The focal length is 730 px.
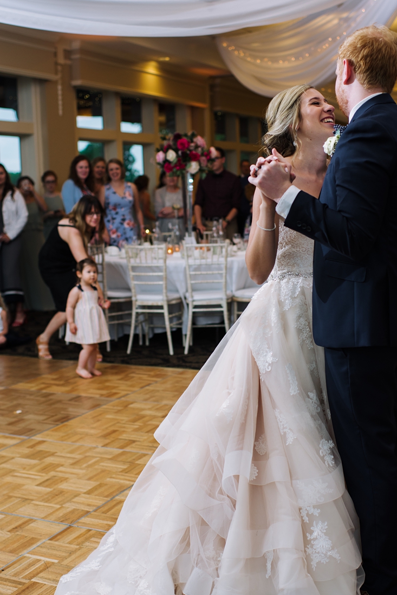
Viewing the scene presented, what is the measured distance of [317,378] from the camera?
2256 millimetres

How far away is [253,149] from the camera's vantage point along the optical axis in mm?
14074

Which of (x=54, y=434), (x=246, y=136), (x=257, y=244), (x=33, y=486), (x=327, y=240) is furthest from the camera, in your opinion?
(x=246, y=136)

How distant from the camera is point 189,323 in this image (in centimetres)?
618

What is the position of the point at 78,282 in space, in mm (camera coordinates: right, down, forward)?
(-1000, -128, 6112)

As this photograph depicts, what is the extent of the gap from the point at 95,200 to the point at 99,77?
4485mm

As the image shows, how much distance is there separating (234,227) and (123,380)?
15.3 ft

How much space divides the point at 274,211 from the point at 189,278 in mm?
3947

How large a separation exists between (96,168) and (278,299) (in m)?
5.97

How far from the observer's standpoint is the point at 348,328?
1.96m

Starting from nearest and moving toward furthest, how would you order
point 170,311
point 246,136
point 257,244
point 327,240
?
point 327,240
point 257,244
point 170,311
point 246,136

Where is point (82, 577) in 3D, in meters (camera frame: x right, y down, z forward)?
(-0.36, 0.88, 2.30)

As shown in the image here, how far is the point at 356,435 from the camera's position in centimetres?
202

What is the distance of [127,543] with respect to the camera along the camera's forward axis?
7.33ft

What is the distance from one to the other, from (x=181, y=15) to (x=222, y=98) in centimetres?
899

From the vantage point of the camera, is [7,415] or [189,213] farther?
[189,213]

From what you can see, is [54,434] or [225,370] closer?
[225,370]

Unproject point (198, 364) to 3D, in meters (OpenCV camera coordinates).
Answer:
(0.00, 0.53, 5.72)

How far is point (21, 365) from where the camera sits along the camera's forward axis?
233 inches

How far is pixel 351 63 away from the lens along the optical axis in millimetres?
2003

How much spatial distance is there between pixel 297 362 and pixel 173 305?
16.3 feet

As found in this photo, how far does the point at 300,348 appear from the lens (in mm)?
2234

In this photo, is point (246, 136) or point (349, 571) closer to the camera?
point (349, 571)
